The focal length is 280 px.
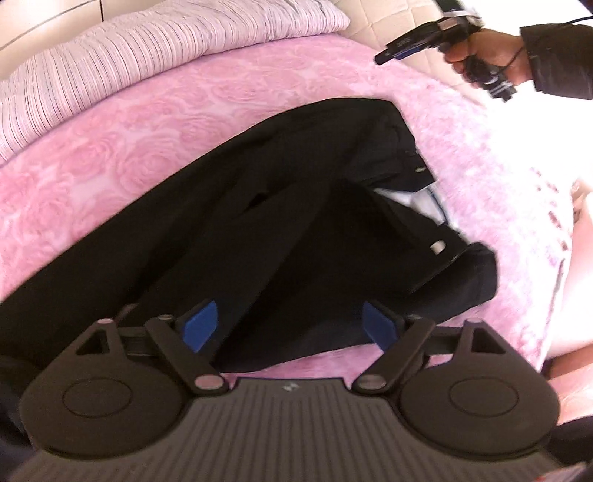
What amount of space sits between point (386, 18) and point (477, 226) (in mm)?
812

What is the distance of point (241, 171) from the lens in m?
0.333

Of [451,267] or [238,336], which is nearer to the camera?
[238,336]

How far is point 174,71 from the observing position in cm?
51.6

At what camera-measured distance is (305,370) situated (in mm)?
222

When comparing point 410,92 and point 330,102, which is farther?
point 410,92

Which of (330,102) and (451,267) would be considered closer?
(451,267)

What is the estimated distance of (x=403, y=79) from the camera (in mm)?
604

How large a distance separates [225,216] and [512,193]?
0.499 metres

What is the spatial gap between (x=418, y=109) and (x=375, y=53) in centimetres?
34.4

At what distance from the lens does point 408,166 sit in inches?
14.80

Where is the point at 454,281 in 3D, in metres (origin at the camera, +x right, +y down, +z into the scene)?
(0.180, 0.049, 0.273)

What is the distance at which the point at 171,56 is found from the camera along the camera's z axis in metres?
0.499

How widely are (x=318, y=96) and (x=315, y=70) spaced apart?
0.463ft

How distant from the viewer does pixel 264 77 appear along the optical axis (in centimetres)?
51.2

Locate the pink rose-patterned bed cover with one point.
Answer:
(148, 122)

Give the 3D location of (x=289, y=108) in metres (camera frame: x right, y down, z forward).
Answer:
(-0.011, -0.225, 0.446)

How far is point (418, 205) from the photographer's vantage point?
0.343 metres
